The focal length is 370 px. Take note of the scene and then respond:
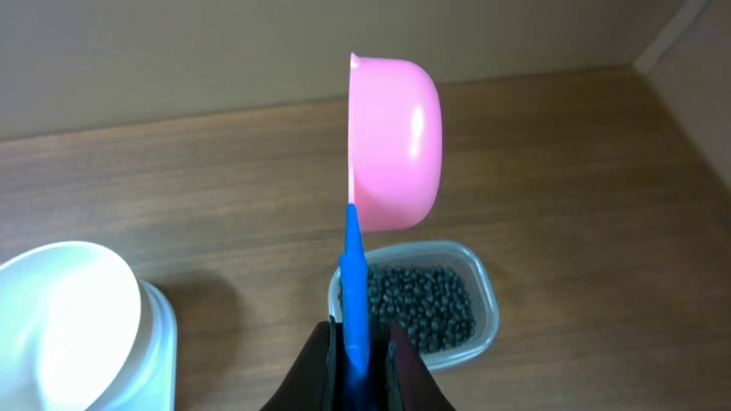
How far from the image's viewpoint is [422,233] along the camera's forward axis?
47.4cm

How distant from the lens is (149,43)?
453 mm

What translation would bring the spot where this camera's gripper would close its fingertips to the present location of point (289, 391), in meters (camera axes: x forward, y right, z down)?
(-0.034, -0.012, -0.004)

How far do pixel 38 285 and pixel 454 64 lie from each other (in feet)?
1.92

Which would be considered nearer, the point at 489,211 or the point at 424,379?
the point at 424,379

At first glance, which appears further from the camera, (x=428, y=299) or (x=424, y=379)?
(x=428, y=299)

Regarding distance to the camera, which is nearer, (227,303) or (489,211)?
(227,303)

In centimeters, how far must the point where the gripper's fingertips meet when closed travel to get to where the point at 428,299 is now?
31.6

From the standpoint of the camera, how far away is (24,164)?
518mm

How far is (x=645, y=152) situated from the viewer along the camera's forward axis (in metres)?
0.54

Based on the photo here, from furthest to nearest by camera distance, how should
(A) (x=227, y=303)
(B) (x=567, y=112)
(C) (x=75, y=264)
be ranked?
(B) (x=567, y=112), (A) (x=227, y=303), (C) (x=75, y=264)

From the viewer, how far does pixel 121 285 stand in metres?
0.36

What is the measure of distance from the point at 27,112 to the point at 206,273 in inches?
13.85

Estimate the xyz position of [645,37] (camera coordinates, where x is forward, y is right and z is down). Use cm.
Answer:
(58.7, 45.5, -26.9)

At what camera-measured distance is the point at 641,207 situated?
49.9 cm

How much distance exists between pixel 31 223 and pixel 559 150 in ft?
2.39

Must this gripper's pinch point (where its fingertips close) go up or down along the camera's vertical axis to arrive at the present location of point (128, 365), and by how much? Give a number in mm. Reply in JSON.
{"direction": "down", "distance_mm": 104}

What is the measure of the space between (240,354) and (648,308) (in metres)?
0.47

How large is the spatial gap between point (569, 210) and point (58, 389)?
1.991 ft

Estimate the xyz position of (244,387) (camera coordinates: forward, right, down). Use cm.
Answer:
(38.7, -12.3, 19.2)

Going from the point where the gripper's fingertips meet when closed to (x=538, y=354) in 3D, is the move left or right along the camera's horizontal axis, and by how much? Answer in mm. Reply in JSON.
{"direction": "right", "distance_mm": 196}

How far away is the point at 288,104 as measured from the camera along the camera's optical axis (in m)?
0.58

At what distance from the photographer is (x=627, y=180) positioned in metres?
0.52

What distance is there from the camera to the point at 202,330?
41.3 centimetres

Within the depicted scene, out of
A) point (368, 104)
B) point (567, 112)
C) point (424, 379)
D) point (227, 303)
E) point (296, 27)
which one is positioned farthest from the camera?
point (567, 112)

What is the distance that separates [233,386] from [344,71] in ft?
1.42

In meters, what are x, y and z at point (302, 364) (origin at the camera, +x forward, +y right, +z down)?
(0.069, -0.011, 0.030)
